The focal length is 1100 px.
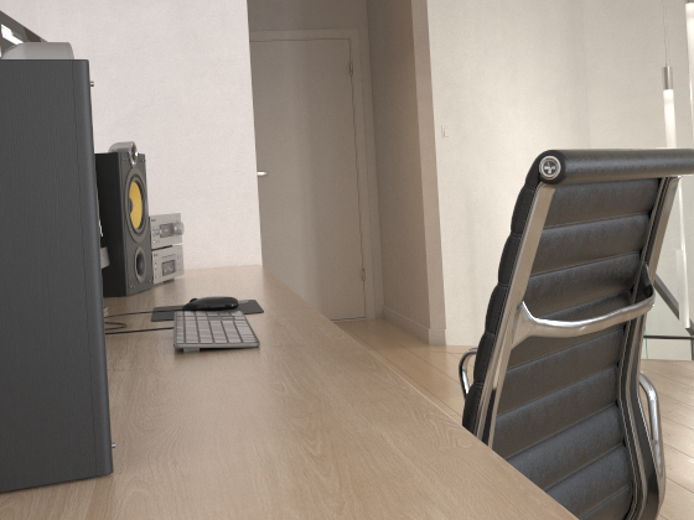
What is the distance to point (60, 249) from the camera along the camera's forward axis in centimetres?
86

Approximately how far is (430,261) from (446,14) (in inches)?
59.5

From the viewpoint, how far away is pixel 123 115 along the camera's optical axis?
129 inches

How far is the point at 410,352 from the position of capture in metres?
6.37

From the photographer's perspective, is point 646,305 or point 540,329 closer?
point 540,329

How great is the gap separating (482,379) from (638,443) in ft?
1.63

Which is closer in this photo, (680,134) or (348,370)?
(348,370)

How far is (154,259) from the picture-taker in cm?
274

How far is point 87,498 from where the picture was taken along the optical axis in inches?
32.4

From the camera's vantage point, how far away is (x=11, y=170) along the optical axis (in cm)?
84

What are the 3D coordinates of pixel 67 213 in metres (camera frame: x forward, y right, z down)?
(0.86, -0.21, -0.04)

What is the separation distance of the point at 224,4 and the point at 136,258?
1036 millimetres

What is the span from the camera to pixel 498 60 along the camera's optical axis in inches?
280

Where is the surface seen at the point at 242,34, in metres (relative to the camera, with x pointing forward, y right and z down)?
(3.32, -0.32, -0.69)

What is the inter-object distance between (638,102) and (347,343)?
23.9 ft

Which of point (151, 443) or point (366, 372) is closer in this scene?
point (151, 443)

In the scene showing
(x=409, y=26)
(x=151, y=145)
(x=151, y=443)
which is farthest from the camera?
(x=409, y=26)

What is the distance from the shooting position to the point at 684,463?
11.8ft

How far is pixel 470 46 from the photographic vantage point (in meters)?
6.82

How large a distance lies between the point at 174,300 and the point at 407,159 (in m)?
4.69

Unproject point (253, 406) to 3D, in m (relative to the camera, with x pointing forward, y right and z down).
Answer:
(1.13, -0.09, 0.15)

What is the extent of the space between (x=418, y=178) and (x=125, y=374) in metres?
5.34

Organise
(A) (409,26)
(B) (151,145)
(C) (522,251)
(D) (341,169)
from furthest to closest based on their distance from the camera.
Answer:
(D) (341,169)
(A) (409,26)
(B) (151,145)
(C) (522,251)
